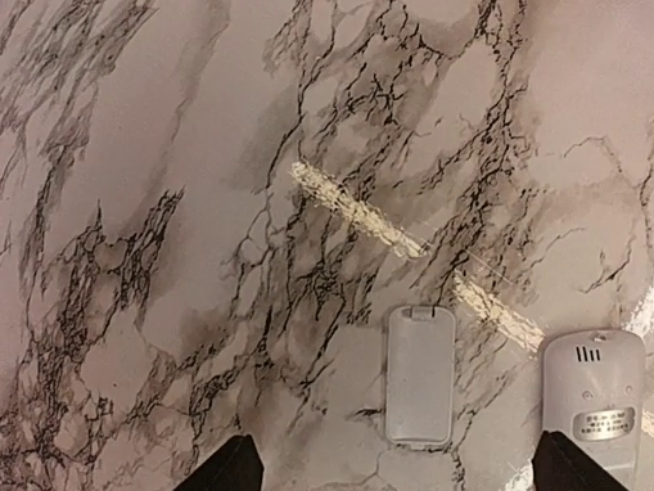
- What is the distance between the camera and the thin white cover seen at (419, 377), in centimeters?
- 17.4 cm
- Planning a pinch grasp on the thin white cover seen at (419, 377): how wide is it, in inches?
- 1.1 in
